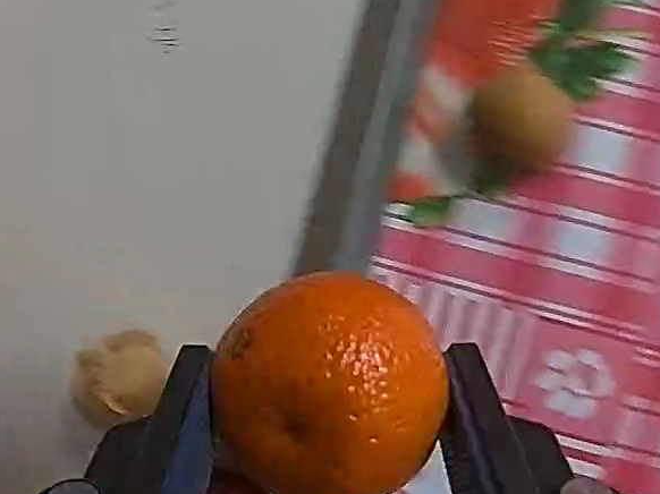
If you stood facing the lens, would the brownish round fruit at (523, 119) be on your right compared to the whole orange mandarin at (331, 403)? no
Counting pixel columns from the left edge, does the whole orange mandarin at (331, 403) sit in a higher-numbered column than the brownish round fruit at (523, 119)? no
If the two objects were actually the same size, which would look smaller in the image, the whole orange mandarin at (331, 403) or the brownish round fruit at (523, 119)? the brownish round fruit
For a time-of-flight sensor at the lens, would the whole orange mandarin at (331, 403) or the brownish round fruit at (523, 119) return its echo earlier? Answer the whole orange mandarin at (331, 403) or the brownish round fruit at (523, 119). the whole orange mandarin
